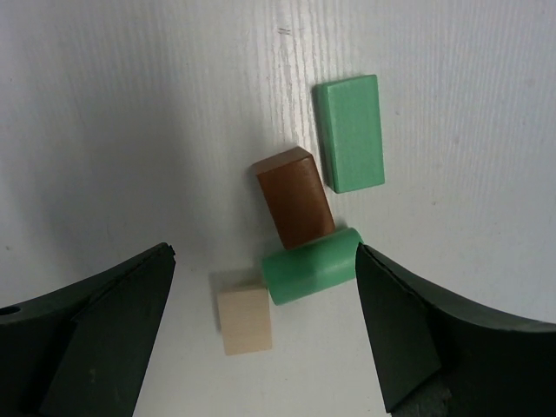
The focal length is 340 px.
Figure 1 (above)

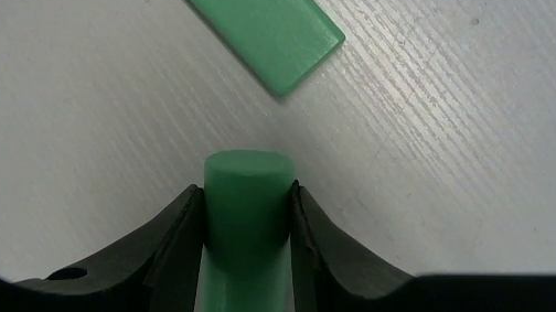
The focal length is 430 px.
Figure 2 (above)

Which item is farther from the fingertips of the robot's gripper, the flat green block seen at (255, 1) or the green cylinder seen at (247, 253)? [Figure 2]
The flat green block
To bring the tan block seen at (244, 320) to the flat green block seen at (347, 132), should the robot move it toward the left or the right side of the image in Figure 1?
Right
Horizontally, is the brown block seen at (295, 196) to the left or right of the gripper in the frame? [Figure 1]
Right
